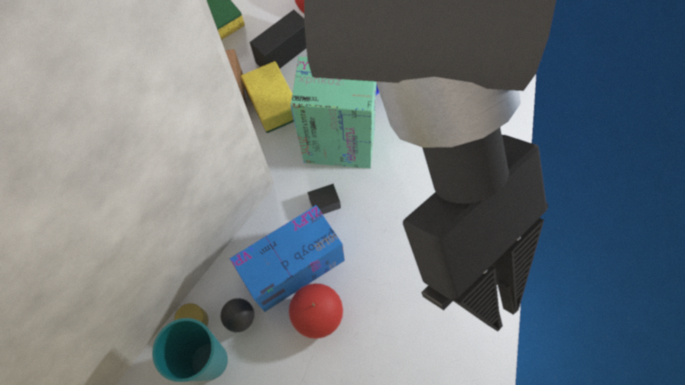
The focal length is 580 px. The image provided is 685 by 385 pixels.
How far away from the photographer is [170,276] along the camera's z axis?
69.3 cm

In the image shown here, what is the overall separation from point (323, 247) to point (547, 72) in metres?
1.38

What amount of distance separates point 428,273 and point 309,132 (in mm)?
420

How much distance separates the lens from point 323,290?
2.327 ft

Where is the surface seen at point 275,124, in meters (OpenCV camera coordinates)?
(-0.097, -0.099, 0.844)

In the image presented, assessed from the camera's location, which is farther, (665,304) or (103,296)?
(665,304)

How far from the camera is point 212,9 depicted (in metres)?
0.91

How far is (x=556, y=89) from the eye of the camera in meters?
1.81

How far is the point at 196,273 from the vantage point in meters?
0.76

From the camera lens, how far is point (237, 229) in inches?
31.28

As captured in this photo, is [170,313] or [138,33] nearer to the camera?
[138,33]

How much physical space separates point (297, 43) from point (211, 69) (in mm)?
377

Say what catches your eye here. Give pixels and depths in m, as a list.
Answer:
- sponge (269, 96): 0.837 m
- cup (188, 352): 0.720 m
- box (289, 258): 0.703 m
- ball (237, 315): 0.716 m

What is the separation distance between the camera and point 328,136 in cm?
75.1

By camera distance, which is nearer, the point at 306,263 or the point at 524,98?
the point at 306,263

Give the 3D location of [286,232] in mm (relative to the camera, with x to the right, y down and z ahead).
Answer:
(-69, 49, 715)

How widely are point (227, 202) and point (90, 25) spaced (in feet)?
1.17

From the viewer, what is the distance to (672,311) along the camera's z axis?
1.54 meters
